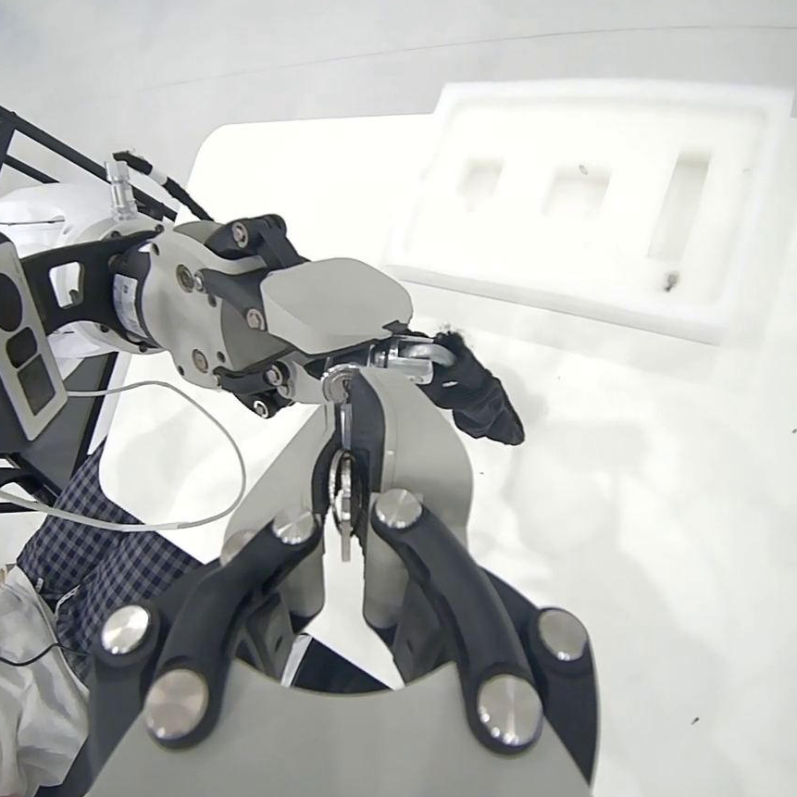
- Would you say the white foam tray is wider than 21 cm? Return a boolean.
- true
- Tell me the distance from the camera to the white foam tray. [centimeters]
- Roughly 37.4 cm.
